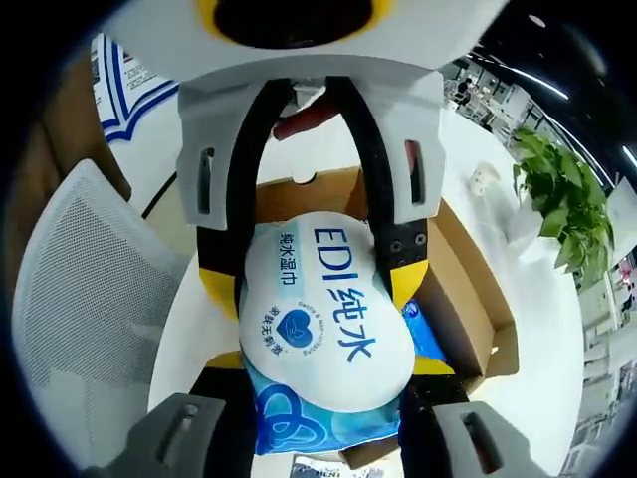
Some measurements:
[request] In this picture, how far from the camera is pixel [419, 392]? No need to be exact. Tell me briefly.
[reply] Somewhere near 6 cm.
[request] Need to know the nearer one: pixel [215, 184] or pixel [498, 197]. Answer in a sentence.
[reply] That would be pixel [215, 184].
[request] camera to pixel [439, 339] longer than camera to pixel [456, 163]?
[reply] Nope.
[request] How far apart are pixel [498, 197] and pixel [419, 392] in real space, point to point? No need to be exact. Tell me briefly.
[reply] Around 68 cm, point to point.
